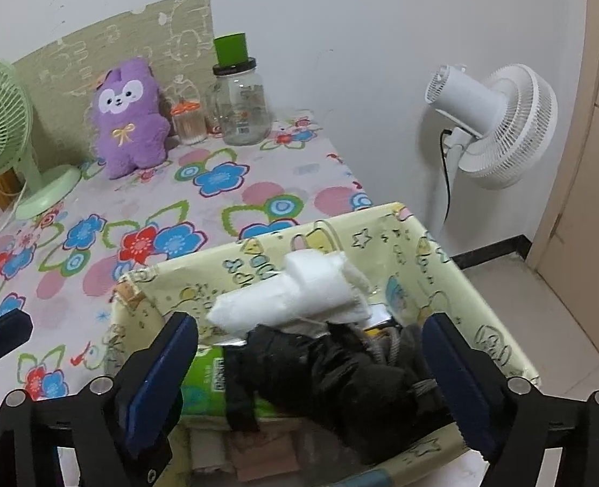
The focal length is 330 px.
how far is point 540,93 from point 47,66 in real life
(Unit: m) Around 0.973 m
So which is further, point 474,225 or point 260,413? Point 474,225
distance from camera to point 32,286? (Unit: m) Around 0.333 m
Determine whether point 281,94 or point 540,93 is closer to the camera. Point 540,93
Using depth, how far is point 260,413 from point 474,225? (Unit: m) Around 1.066 m
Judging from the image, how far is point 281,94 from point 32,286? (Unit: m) Around 0.571 m
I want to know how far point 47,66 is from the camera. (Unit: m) Around 0.458 m
